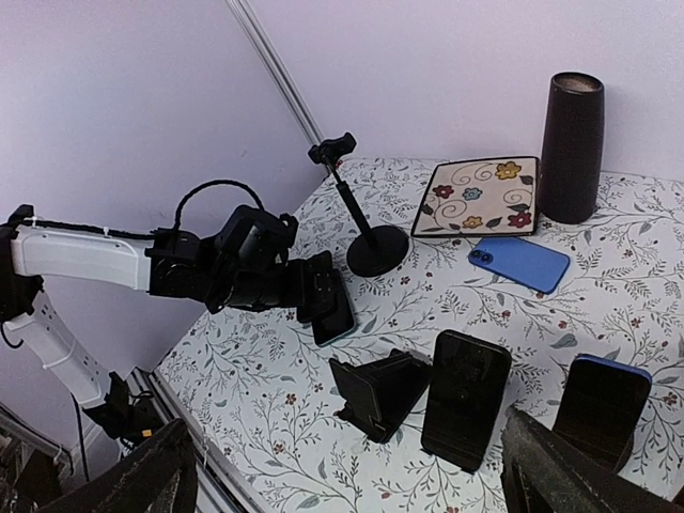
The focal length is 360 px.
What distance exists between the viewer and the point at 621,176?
48.7 centimetres

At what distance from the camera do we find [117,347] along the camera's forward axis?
684 mm

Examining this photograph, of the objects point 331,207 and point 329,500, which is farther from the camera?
point 331,207

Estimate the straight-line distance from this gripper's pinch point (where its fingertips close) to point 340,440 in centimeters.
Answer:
36.9

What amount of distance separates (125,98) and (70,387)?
1.808 feet

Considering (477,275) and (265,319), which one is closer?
(477,275)

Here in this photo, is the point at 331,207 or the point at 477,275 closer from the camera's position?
the point at 477,275

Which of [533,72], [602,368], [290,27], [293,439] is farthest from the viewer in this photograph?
[290,27]

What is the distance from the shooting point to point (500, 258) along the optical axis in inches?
19.54

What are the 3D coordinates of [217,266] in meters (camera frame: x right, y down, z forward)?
(-0.148, 0.014, 0.411)

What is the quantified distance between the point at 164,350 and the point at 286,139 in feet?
1.999

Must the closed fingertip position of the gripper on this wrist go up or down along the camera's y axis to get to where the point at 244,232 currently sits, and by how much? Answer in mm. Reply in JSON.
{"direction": "up", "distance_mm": 77}

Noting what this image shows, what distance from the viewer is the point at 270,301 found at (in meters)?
0.492

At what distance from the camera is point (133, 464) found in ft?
0.211

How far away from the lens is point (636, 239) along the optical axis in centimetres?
40.2

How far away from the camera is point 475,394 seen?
28.8cm

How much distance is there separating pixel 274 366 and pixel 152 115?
56.0cm

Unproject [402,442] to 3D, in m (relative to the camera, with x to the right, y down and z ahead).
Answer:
(0.068, 0.218, 0.379)

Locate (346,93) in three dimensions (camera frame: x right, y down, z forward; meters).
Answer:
(0.008, -0.368, 0.779)

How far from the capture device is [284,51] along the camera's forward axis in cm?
78.2

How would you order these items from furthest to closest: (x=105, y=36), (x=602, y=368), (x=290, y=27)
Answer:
1. (x=290, y=27)
2. (x=105, y=36)
3. (x=602, y=368)

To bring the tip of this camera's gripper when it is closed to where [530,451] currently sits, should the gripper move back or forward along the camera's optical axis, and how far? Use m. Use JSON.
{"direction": "back", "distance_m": 0.017}

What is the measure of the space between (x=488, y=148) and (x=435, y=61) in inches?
7.86

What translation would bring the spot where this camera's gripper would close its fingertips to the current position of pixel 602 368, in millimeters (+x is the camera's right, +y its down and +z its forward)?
(194, 33, 124)

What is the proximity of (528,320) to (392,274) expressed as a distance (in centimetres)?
23.4

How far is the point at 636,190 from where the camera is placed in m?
0.453

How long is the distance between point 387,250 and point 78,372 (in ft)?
1.724
